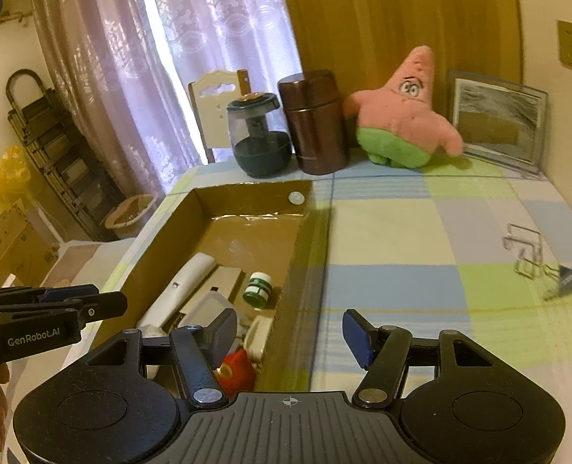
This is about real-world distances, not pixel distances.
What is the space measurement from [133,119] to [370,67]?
5.168ft

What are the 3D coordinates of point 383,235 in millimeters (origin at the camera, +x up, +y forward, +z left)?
(-5, 379, -136)

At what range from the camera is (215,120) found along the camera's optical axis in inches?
49.48

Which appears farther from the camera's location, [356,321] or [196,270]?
[196,270]

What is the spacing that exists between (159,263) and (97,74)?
5.700ft

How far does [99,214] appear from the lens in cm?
183.2

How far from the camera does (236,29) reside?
1.123m

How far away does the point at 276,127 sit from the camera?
21.06 inches

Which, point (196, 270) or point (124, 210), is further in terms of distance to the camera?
point (124, 210)

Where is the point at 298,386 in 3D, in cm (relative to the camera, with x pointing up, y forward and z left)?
(-15.2, 24.7, -1.2)

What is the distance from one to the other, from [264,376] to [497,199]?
0.445 m

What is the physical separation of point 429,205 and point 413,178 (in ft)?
0.267

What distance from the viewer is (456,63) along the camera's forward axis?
0.421m

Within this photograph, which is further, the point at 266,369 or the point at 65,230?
the point at 65,230

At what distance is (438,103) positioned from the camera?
48.3 centimetres

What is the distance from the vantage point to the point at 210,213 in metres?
0.496

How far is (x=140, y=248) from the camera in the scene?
0.487 meters

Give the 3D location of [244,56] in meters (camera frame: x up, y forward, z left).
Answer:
(0.902, 1.225, 0.211)

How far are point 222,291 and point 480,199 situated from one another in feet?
1.404

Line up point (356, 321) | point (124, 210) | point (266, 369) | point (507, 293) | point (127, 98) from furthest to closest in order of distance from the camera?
point (124, 210) > point (127, 98) > point (507, 293) > point (266, 369) > point (356, 321)

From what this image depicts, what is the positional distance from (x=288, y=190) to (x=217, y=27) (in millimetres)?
1226

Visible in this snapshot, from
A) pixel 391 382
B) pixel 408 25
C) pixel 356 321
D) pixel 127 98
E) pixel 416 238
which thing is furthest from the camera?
pixel 127 98

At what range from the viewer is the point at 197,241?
0.457 metres
